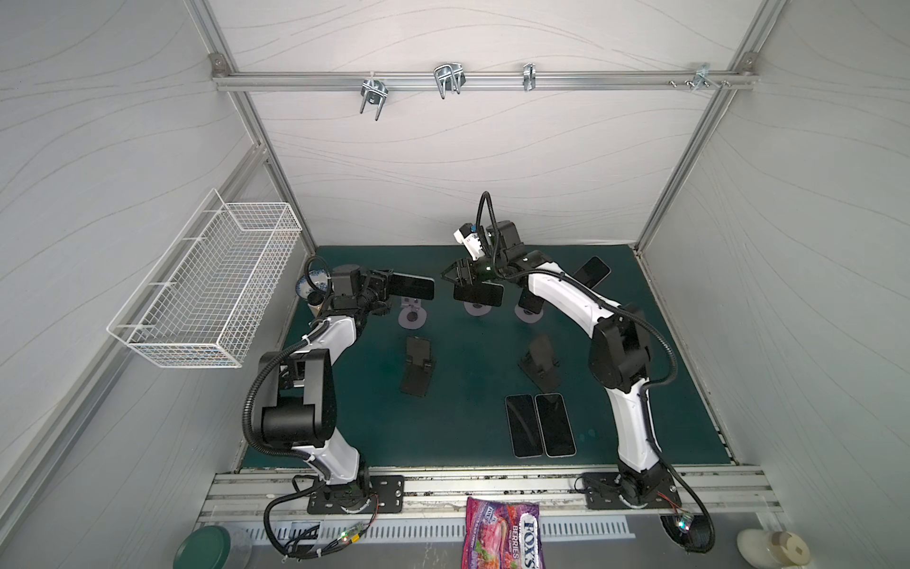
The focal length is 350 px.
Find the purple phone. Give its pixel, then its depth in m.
(518, 411), 1.208 m
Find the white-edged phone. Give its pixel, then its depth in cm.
(558, 439), 82.5 cm
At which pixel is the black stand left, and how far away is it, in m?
(416, 373), 0.924 m
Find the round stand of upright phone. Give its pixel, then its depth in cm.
(527, 316), 104.9 cm
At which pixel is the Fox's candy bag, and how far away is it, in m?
(507, 535), 0.690 m
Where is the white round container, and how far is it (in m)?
(766, 548), 0.636 m
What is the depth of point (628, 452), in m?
0.657
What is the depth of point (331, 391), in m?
0.520
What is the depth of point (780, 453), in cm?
74.2
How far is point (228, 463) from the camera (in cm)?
82.4
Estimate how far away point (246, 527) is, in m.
0.716
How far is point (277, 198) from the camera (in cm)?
106.6
